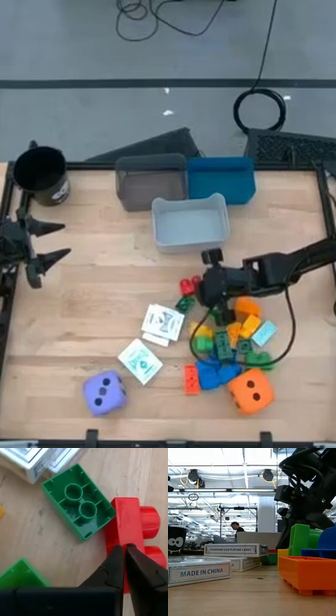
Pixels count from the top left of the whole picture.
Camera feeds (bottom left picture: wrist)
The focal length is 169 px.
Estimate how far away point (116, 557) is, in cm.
8.4
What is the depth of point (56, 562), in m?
0.10
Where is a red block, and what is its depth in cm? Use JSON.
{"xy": [140, 525], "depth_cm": 10.2}
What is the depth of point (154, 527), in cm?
10.8
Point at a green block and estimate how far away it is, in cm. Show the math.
Location: (77, 506)
Endpoints: (57, 474), (100, 528)
Apparent size = sqrt((100 - 57)^2 + (528 - 474)^2) = 69 px
Real size ≈ 4.0 cm
Distance = focal length * real size / apparent size = 169 * 4.0 / 69 = 9.8 cm
